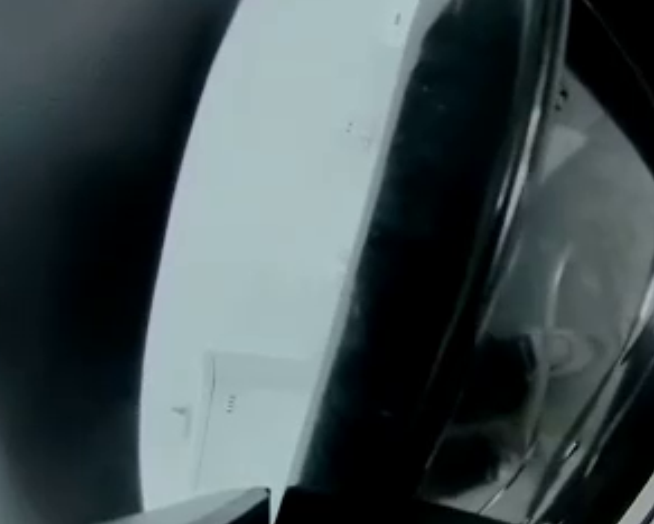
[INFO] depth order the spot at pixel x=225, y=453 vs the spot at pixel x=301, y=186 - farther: the spot at pixel x=301, y=186
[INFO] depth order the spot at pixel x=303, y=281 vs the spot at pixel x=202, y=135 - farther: the spot at pixel x=303, y=281
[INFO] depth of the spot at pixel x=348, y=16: 776 millimeters
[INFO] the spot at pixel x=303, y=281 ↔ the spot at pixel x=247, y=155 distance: 363 millimeters
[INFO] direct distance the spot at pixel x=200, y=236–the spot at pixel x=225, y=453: 544 millimeters
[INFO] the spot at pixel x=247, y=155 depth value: 819 millimeters
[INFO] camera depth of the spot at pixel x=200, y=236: 842 millimeters
